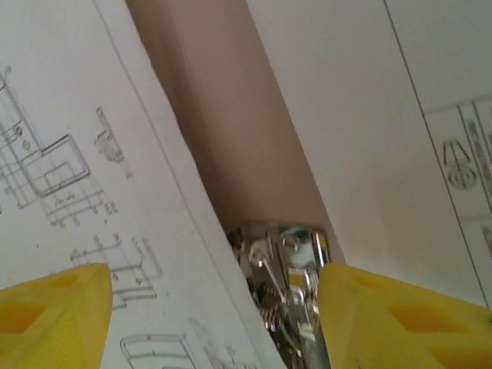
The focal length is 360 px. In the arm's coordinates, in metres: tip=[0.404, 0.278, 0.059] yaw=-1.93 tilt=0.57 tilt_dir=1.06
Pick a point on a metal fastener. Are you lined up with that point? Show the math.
Metal fastener: at (285, 281)
Spot straight below the gripper: (269, 220)
Gap right in the picture ≈ 0.007 m
Gap up in the picture ≈ -0.023 m
Picture right, in the arm's axes = (cos(yaw), sin(yaw)) = (cos(-1.93), sin(-1.93)) = (-0.352, -0.936)
Picture up, in the arm's axes = (-sin(yaw), cos(yaw)) = (0.936, -0.352)
Move = gap right · picture right + gap up · picture up = 0.007 · (-0.352, -0.936) + (-0.023) · (0.936, -0.352) = (-0.024, 0.002) m
Target = tip + move = (0.404, 0.278) + (-0.024, 0.002) = (0.380, 0.280) m
Length of the move = √((-0.024)² + 0.002²) = 0.024 m
Lined up (within 0.02 m)? 0.024 ≥ 0.02, so no
